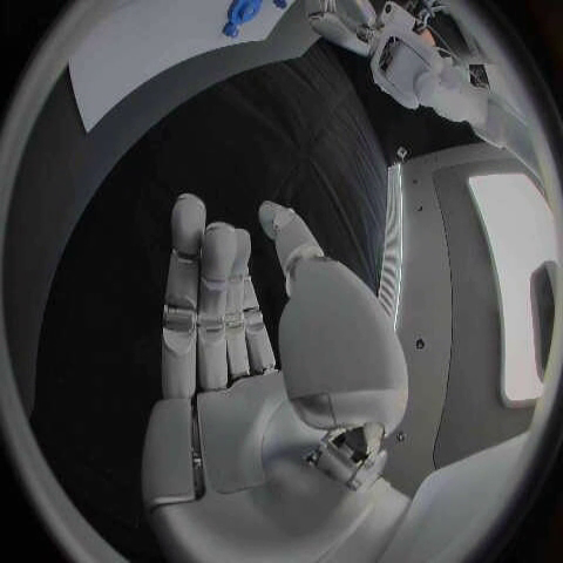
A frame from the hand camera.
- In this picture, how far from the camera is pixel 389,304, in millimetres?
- about 1196 millimetres
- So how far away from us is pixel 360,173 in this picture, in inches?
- about 48.9 inches
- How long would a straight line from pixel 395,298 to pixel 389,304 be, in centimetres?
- about 7.4 centimetres
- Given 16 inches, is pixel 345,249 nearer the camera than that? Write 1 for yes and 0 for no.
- 0
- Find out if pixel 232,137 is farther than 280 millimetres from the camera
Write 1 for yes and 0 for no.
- 1
